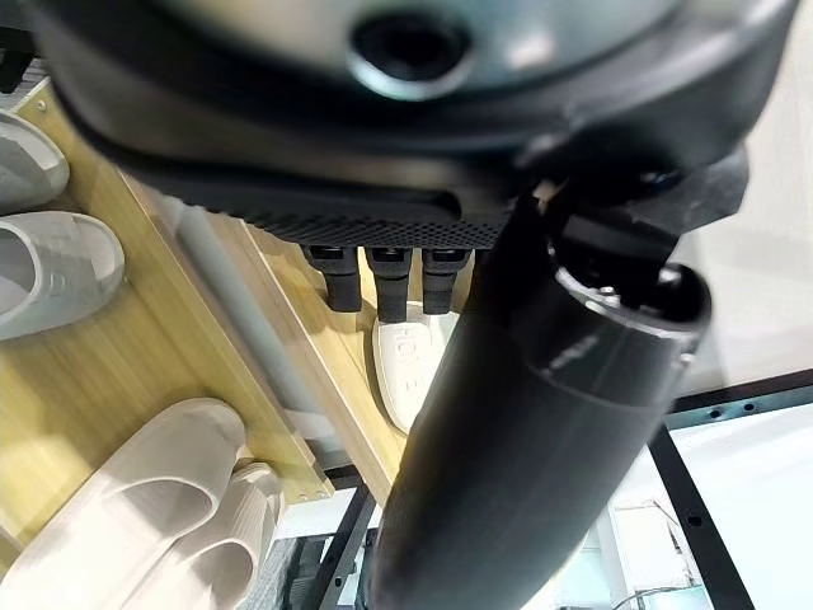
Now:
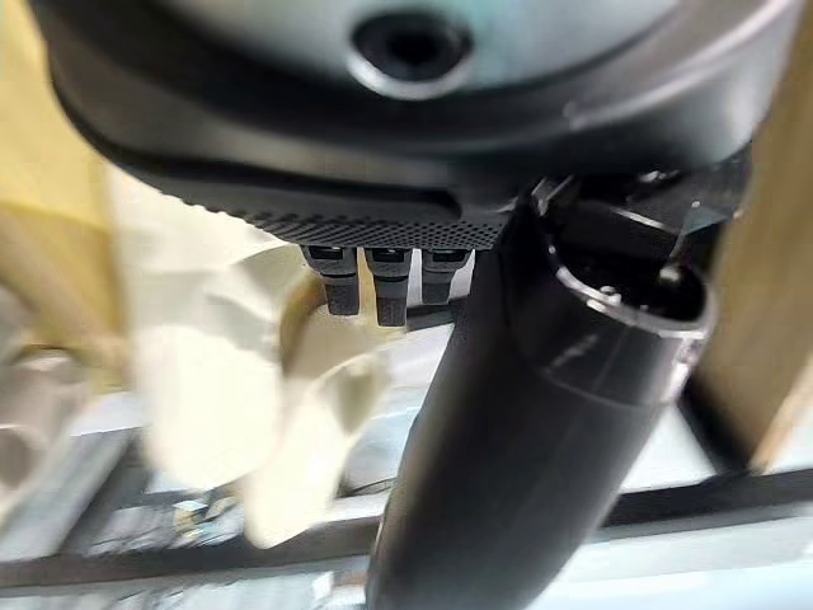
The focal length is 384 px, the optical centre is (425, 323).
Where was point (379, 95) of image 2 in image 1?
moved
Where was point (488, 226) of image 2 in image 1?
on the gripper
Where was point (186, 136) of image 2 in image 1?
on the gripper
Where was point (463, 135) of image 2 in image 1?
on the gripper
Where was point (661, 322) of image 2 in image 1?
on the gripper
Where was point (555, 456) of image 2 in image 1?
on the gripper
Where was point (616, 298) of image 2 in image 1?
on the gripper
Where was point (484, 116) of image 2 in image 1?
on the gripper
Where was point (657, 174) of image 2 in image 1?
on the gripper
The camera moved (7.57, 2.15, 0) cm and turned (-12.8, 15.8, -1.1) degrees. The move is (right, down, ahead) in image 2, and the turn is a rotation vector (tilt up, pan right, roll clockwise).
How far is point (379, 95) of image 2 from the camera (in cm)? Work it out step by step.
Match in image 1: it moved, so can't triangulate
Depth ≈ 4.8 cm
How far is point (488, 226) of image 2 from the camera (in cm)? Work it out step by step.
Match in image 1: it moves with the camera, so can't triangulate
Depth ≈ 7.1 cm
